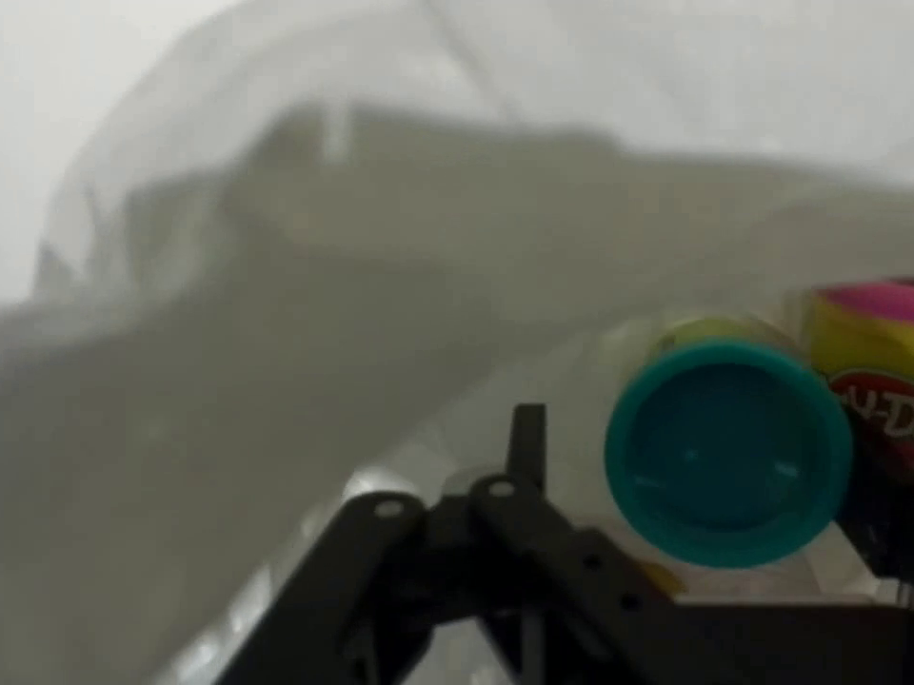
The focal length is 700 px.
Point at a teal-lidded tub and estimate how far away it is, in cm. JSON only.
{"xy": [728, 456], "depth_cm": 16.1}
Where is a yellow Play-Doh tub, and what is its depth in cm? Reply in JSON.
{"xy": [903, 380], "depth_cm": 15.7}
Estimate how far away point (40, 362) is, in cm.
21.7
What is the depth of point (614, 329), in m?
0.20
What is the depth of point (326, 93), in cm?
18.8
